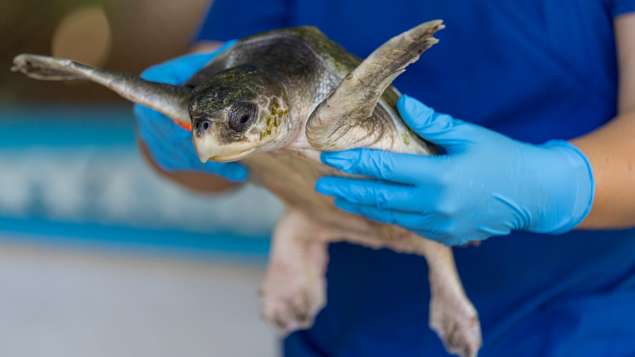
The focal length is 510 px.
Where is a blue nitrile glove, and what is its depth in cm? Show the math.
Position in the image: (464, 181)
Opposite edges: (319, 179), (594, 189)
Apparent size = √((594 - 319)² + (189 - 179)²) = 275 px
Actual size ≈ 20.0 cm
Depth = focal length × actual size / apparent size = 510 × 20.0 / 275 = 37.1 cm
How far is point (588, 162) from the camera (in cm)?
36.9
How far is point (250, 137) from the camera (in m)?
0.308
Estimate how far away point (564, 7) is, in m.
0.442
